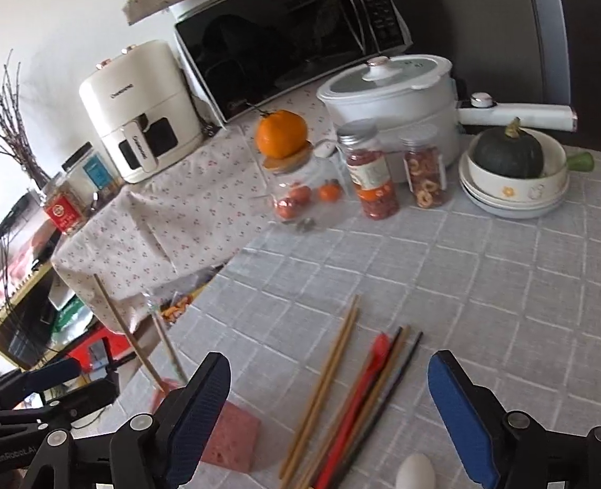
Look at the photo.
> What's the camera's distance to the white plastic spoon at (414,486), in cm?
21.3 cm
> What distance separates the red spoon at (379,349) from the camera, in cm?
32.6 cm
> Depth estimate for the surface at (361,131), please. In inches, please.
16.1 in
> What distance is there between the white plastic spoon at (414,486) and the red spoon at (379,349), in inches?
5.9 in
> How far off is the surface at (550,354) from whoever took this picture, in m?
0.239 m
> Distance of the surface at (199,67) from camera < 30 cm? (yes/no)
No
